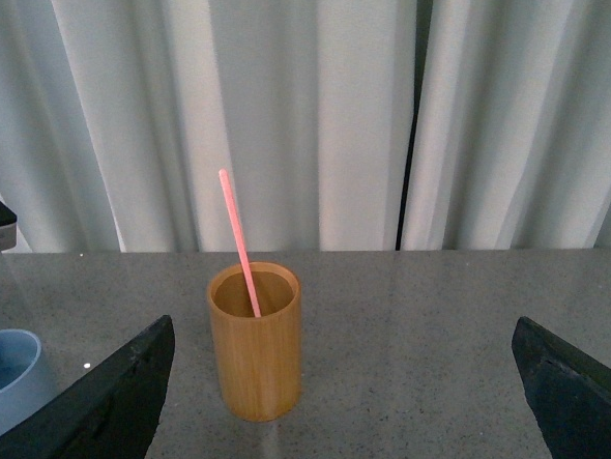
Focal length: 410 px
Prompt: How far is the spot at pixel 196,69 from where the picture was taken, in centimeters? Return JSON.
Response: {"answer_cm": 50.6}

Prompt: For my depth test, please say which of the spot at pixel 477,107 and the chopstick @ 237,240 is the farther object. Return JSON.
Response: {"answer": "spot at pixel 477,107"}

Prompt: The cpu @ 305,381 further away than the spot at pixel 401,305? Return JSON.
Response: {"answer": null}

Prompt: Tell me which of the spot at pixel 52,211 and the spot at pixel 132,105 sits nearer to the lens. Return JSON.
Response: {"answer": "spot at pixel 132,105"}

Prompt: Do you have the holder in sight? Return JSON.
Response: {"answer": true}

